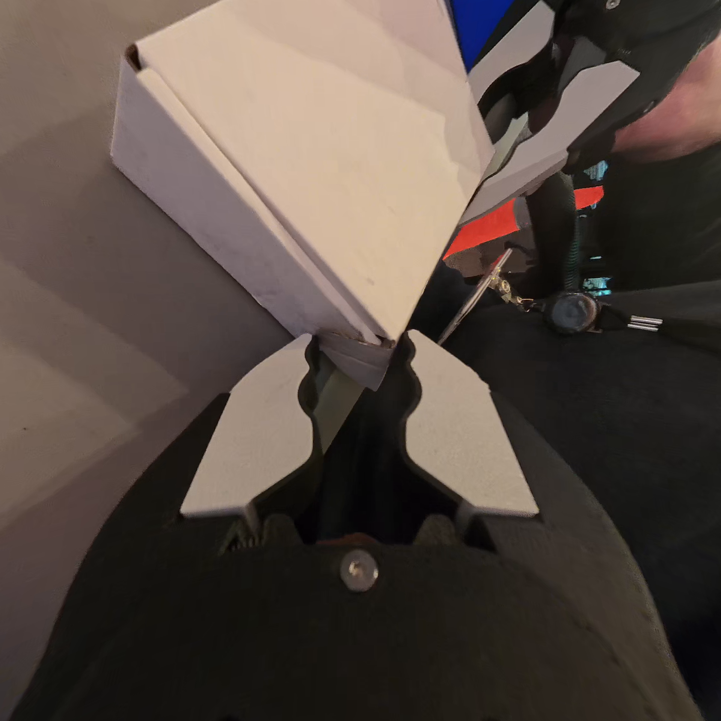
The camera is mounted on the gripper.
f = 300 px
Q1. I'm trying to figure out how much farther back the bare forearm at (671, 121) is than the beige table at (78, 312). Any idea?
A1. 0.088 metres

Q2. Which of the two, the spot at pixel (664, 548) or the spot at pixel (367, 5), is further from the camera?
A2. the spot at pixel (664, 548)

Q3. Tell me which of the spot at pixel (704, 150) and the spot at pixel (313, 93) sits nearer to the lens.
A3. the spot at pixel (313, 93)

Q4. How far is the spot at pixel (77, 54) from me, looking through this camera?
A4. 0.096 metres

